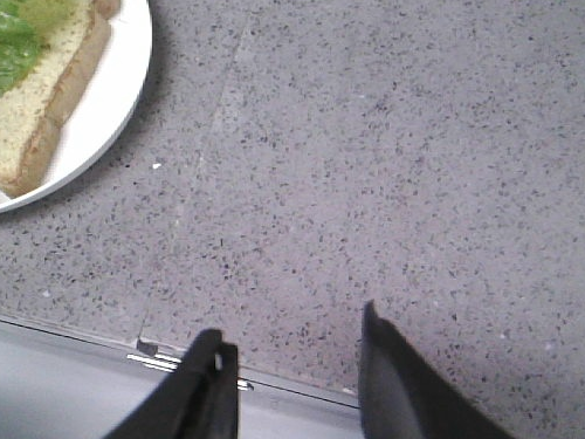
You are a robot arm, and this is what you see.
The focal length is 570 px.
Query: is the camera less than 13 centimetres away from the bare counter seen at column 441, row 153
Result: No.
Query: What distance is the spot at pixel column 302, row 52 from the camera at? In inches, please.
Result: 12.4 inches.
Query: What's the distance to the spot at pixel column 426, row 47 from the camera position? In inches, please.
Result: 12.4 inches.
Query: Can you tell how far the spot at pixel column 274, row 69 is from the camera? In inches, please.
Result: 12.2 inches.
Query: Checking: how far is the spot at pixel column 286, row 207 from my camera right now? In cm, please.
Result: 28.3 centimetres.
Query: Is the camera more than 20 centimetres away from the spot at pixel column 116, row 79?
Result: Yes.
